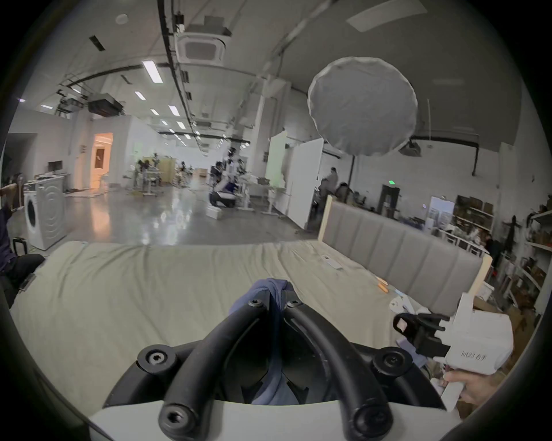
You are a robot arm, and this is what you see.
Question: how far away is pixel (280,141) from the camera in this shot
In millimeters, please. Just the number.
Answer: 3896

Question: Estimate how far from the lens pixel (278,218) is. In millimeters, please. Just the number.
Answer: 3816

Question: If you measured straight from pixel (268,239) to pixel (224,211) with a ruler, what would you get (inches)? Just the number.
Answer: 66.1

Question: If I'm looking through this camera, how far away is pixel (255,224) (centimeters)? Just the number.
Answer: 305.4

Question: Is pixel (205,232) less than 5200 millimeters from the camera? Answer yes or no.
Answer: yes

